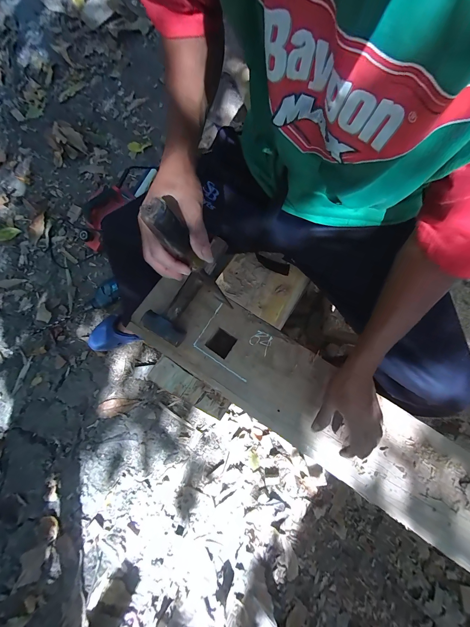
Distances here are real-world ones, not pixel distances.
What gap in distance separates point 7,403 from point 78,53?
1.513 metres

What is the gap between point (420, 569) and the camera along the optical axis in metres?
0.739

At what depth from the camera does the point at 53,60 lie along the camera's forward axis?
3.858 feet

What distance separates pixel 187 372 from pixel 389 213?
0.448 meters

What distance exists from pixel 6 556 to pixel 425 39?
4.438 feet

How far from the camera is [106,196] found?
90.8 centimetres

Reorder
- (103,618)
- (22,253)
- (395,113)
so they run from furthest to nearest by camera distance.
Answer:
1. (22,253)
2. (103,618)
3. (395,113)

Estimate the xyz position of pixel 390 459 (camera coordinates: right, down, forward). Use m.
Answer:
(0.280, 0.264, 0.474)

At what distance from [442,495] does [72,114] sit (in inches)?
66.67

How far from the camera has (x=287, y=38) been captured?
21.3 centimetres

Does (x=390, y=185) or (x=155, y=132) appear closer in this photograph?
(x=390, y=185)

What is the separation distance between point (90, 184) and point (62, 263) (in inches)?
13.71

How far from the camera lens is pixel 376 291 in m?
0.471

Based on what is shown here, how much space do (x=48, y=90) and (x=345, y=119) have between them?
60.58 inches

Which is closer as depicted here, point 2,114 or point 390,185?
point 390,185

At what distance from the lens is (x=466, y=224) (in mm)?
275

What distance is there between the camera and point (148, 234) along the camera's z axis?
297 mm

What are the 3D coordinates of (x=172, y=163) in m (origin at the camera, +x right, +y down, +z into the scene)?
(-0.070, -0.169, 0.296)

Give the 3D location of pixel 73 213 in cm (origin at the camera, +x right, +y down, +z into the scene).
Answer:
(-63.8, -39.6, 103.8)

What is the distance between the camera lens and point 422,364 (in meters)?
0.421

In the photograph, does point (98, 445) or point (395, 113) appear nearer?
point (395, 113)

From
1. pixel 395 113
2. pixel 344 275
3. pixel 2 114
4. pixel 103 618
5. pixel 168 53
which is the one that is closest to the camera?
pixel 395 113

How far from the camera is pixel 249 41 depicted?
0.860 ft
